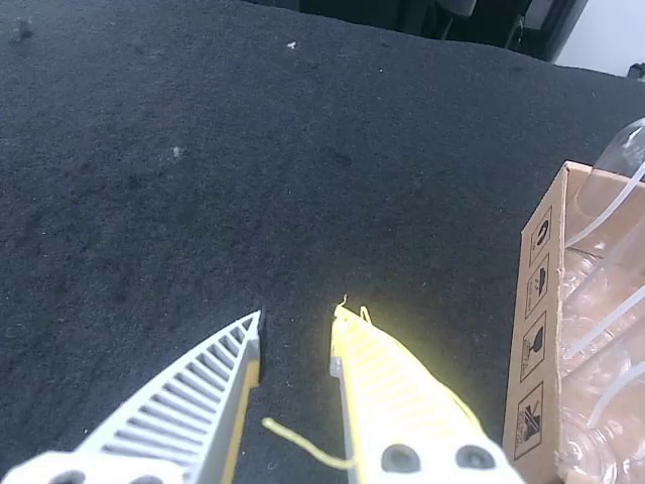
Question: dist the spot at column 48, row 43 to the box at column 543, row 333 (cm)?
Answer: 37.2

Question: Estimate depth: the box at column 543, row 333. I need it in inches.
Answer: 7.0

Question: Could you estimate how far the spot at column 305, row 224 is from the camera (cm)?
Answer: 24.8

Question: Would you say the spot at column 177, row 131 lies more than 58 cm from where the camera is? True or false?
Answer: false

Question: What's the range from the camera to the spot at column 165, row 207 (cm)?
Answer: 24.9

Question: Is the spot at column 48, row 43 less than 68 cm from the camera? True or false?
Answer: true

